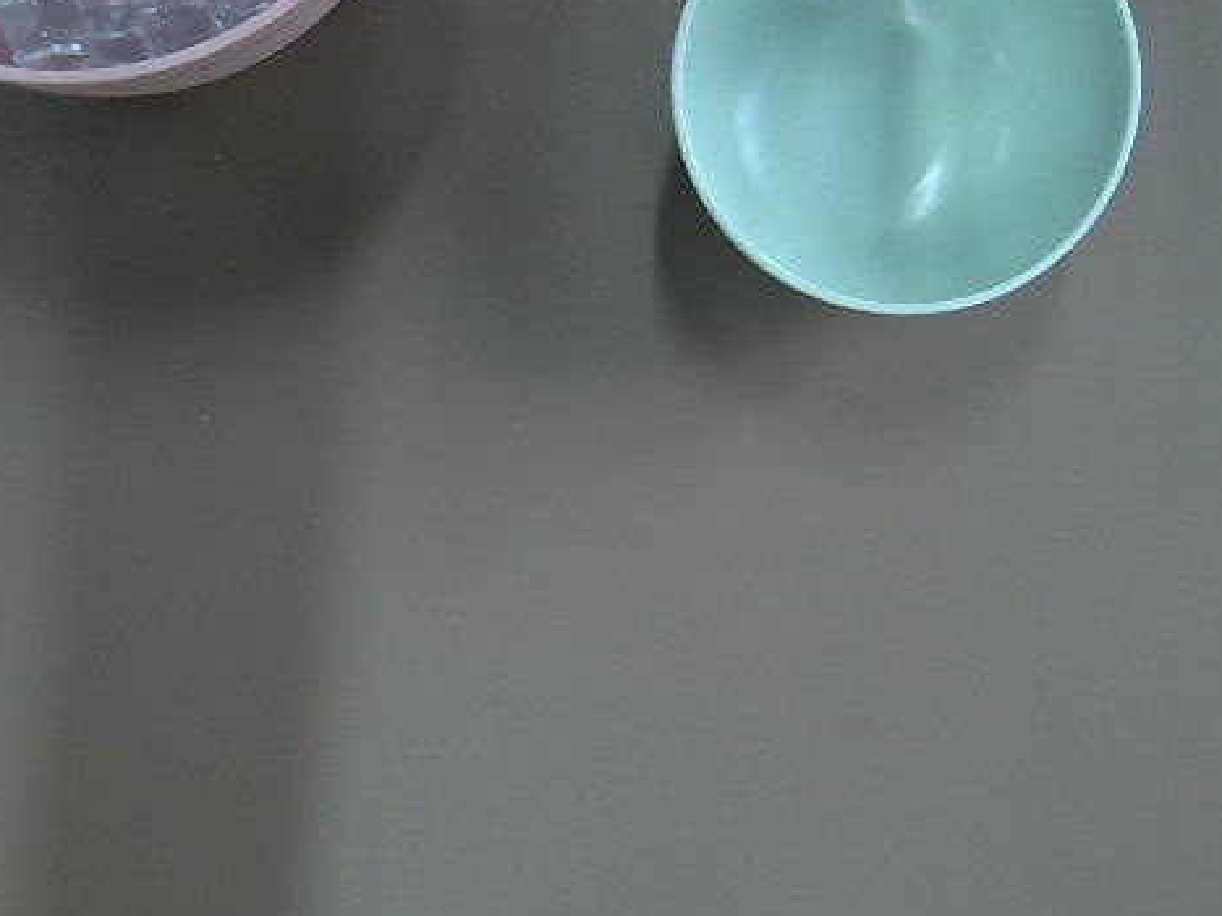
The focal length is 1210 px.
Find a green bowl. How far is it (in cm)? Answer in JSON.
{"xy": [906, 71], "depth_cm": 40.0}
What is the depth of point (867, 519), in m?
0.408
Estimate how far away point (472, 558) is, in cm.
40.7
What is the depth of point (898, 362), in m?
0.408
